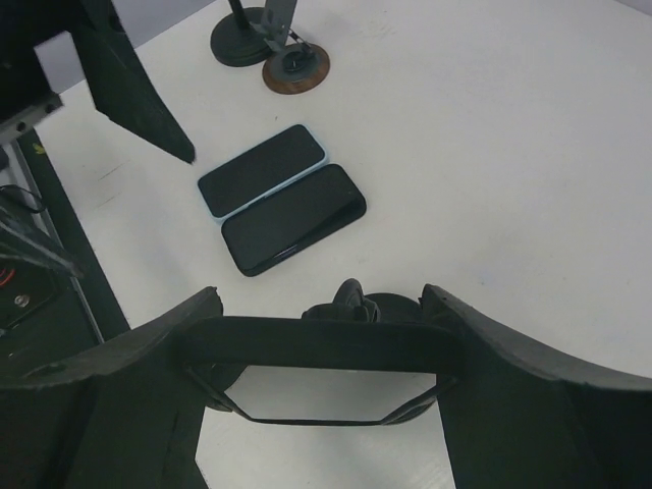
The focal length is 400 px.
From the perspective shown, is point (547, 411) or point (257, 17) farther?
point (257, 17)

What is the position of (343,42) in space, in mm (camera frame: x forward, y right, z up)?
(546, 23, 287)

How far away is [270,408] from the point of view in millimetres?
144

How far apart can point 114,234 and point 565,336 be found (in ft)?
1.568

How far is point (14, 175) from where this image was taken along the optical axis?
0.535 m

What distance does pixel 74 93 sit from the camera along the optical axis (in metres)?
0.599

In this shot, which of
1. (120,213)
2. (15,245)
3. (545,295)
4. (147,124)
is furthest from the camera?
(120,213)

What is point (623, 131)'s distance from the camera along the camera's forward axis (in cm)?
41.5

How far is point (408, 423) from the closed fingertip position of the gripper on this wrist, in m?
0.226

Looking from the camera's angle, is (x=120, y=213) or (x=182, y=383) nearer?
(x=182, y=383)

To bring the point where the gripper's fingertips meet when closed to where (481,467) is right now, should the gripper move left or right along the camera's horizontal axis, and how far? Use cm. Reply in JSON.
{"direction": "right", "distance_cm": 3.8}

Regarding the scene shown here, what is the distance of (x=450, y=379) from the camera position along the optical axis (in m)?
0.104

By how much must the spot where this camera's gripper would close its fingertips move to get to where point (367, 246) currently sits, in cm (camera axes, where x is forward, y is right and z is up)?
(25.4, 4.2, 2.2)

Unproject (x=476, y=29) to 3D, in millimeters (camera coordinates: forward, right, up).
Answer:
(518, 196, 291)

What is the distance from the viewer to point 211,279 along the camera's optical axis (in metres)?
0.415

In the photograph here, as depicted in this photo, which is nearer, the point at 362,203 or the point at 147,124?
the point at 147,124

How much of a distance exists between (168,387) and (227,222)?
1.138ft

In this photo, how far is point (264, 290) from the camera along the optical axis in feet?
1.311

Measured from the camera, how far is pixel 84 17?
20.4 centimetres

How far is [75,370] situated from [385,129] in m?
0.441

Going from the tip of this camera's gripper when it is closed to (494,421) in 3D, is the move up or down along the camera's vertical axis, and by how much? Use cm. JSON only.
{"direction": "down", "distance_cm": 1.9}

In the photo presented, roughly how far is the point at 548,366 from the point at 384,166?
0.386 m

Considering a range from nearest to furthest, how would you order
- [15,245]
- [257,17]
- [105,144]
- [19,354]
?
[15,245]
[19,354]
[105,144]
[257,17]

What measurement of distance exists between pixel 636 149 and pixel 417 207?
231mm

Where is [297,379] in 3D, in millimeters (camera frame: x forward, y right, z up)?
(107, -8, -35)

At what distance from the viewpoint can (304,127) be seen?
0.472 metres

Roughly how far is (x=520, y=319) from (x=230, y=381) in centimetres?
30.8
